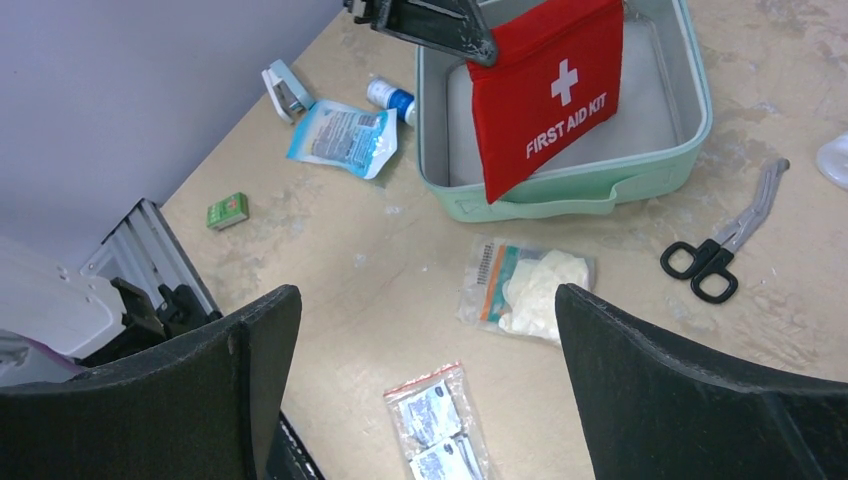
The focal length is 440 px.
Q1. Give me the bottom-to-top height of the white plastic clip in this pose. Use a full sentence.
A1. The white plastic clip rises 1.1 in from the work surface.

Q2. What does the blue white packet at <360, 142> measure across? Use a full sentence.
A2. From the image, the width of the blue white packet at <360, 142> is estimated at 3.2 in.

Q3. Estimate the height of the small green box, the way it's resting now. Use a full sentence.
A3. In this pose, the height of the small green box is 0.7 in.

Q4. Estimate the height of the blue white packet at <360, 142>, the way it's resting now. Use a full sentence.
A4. As it sits, the blue white packet at <360, 142> is 0.8 in tall.

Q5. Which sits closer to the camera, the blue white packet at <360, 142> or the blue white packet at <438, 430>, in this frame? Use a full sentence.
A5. From the camera's viewpoint, the closer of the blue white packet at <360, 142> and the blue white packet at <438, 430> is the blue white packet at <438, 430>.

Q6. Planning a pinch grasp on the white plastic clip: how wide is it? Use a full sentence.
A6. To fit around the white plastic clip, the fingers should spread 1.8 in.

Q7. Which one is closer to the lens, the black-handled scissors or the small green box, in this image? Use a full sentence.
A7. Between the black-handled scissors and the small green box, the one closer to the camera is the black-handled scissors.

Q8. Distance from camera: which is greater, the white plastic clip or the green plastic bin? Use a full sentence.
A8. Depth comparison of the white plastic clip and the green plastic bin: the farther is the white plastic clip.

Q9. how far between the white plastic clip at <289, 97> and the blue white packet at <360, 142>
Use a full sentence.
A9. Taking depth into account, the white plastic clip at <289, 97> and the blue white packet at <360, 142> are 6.0 in apart.

